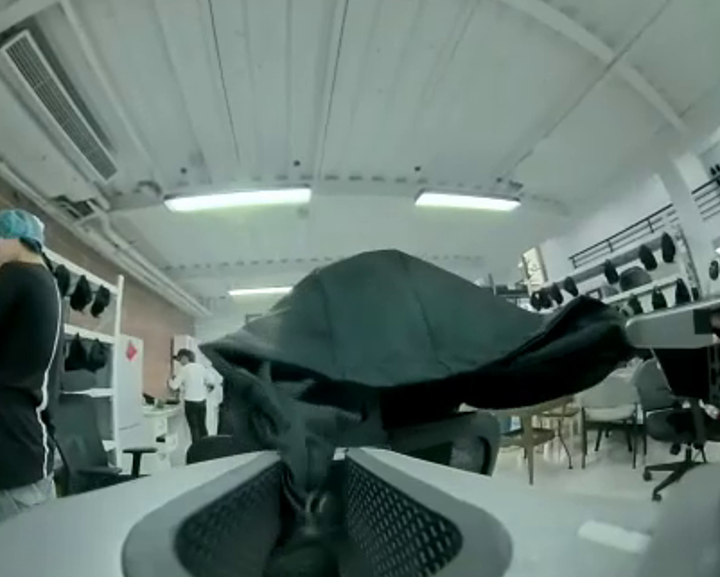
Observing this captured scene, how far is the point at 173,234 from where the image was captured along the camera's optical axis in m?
3.019

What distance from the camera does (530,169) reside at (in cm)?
279.3

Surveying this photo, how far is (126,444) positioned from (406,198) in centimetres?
365.1

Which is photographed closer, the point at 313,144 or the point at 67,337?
the point at 67,337

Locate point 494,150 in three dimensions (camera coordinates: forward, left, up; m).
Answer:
(2.486, -1.348, 1.369)

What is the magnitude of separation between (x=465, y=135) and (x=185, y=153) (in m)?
2.450

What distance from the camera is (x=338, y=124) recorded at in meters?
2.041

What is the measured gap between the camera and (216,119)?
67.12 inches

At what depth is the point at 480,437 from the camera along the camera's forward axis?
15.73 inches

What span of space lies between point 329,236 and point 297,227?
53.0 centimetres

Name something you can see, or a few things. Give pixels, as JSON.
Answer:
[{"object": "ribbed white ceiling", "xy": [282, 47]}]

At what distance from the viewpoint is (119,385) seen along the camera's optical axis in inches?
66.52

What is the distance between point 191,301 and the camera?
4259 millimetres

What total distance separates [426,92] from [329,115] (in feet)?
2.471

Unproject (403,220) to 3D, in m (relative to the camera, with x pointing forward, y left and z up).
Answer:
(3.658, -0.587, 0.921)

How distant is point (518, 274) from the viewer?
849.4 cm

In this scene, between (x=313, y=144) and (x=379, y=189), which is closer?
(x=313, y=144)

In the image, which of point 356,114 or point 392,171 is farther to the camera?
point 392,171
